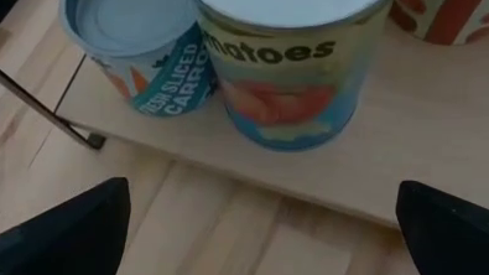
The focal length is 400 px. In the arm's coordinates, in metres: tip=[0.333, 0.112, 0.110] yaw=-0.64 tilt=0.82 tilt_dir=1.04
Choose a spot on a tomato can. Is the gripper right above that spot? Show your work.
Tomato can: pixel (295, 24)
Where the gripper would land: (283, 266)
Gap right in the image ≈ 0.009 m
Gap up in the image ≈ 0.040 m
Image right, in the arm's axes = (cos(yaw), sin(yaw)) = (cos(-0.64), sin(-0.64)) = (0.802, -0.597)
Image up, in the arm's axes = (-sin(yaw), cos(yaw)) = (0.597, 0.802)
Move = gap right × image right + gap up × image up = 0.009 × (0.802, -0.597) + 0.040 × (0.597, 0.802) = (0.031, 0.027) m
Target = tip + move = (0.333, 0.112) + (0.031, 0.027) = (0.364, 0.139) m
Length of the move = √(0.031² + 0.027²) = 0.041 m
Lined up (within 0.02 m)? 0.041 ≥ 0.02, so no
